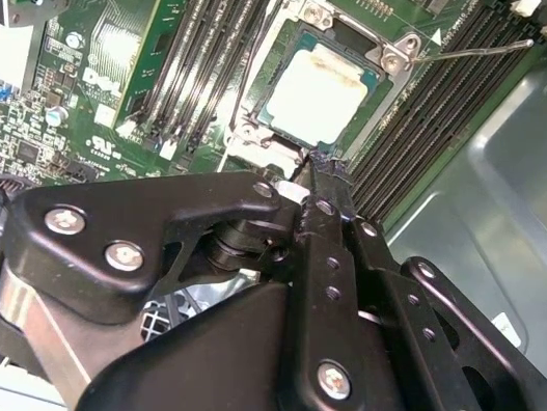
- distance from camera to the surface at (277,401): 6.2 centimeters.
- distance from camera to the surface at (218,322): 7.1 centimeters.
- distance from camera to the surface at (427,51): 20.5 centimeters.
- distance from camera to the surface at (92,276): 6.4 centimeters.
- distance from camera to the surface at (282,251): 11.4 centimeters.
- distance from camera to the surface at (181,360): 6.1 centimeters.
